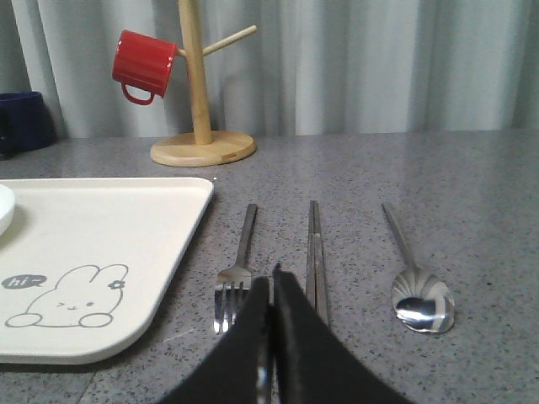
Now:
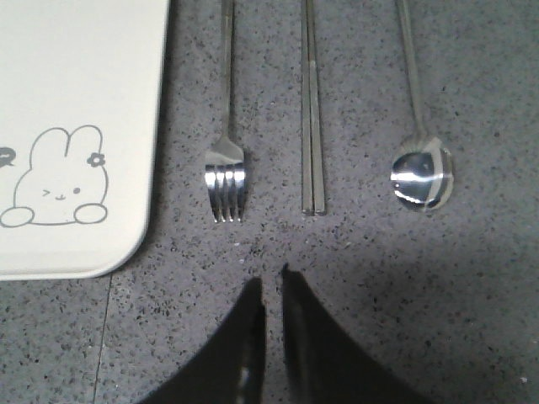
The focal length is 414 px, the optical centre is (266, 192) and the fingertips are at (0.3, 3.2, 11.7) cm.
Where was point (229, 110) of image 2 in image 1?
[244, 256]
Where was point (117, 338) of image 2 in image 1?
out of view
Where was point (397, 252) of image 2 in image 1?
[408, 366]
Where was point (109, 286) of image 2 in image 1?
[90, 381]
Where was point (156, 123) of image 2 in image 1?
[177, 261]
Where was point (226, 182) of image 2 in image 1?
[233, 294]
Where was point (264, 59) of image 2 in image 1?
[277, 234]
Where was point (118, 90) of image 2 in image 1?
[152, 246]
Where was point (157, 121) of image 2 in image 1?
[179, 261]
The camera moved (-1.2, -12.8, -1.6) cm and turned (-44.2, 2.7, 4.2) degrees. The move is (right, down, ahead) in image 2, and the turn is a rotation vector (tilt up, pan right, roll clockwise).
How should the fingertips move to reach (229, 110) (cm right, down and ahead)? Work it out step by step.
Match in image 1: (244, 256)
Lens distortion: small
Without the rotation = (244, 256) rotated by (44.2, -2.7, -4.2) degrees = (208, -100)
Parallax in y = -100 − 110 = -210 px
Pixels from centre = -100 − 192 = -292 px
Depth = (focal length × move down − pixels from centre × move ahead) ÷ parallax = (414 × (-12.8) − (-292) × (-1.6)) ÷ (-210) = (-5299.2 − 467.2) ÷ (-210) = -5766.4 ÷ (-210) = 27.5 cm
Right of the camera = (x − centre x) × depth ÷ focal length = (229 − 266) × 27.5 ÷ 414 = -2.5 cm
Down from the camera = (y − centre y) × depth ÷ focal length = (110 − 192) × 27.5 ÷ 414 = -5.4 cm
Offset = (right, down, depth) − fingertips = (-2.5, -5.4, 27.5) − (0.3, 3.2, 11.7) = (-2.8, -8.6, 15.8) cm
Is that point where the fingertips would close? no
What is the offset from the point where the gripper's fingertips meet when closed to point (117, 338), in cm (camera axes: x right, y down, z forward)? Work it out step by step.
Match in image 1: out of view, so can't triangulate
Depth ≈ 22.9 cm
Right of the camera = (x − centre x) × depth ÷ focal length = (117 − 266) × 22.9 ÷ 414 = -8.2 cm
Down from the camera = (y − centre y) × depth ÷ focal length = (338 − 192) × 22.9 ÷ 414 = 8.1 cm
Offset = (right, down, depth) − fingertips = (-8.2, 8.1, 22.9) − (0.3, 3.2, 11.7) = (-8.5, 4.9, 11.2) cm
Is that point where the fingertips would close? no
